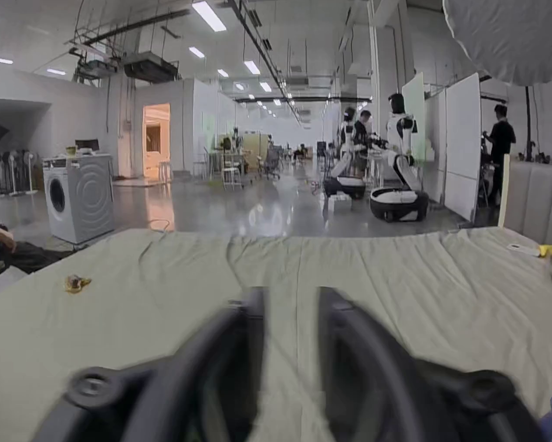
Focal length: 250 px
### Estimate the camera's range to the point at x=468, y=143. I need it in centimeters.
Estimated at 226.7 centimeters.

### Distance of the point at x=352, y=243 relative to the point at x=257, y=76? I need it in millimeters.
Best guess: 7664 millimeters.

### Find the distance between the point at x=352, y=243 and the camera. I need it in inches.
Estimated at 38.8 inches.

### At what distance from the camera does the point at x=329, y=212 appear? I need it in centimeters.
I'd say 336.6 centimeters.

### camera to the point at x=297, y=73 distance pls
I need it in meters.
About 7.198 meters from the camera.

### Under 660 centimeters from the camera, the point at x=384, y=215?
Yep.

